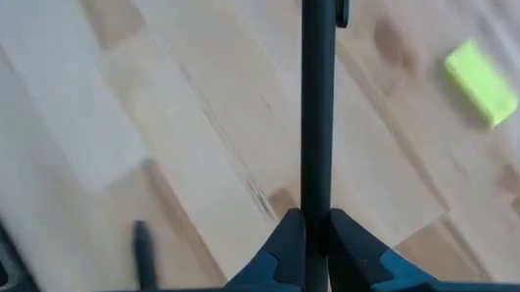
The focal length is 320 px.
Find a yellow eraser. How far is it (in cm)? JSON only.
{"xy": [481, 84], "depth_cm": 17.7}
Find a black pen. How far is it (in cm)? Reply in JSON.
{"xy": [317, 109], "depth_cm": 9.1}
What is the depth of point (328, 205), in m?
0.099
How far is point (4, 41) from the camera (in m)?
0.180
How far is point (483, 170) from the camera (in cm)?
17.4
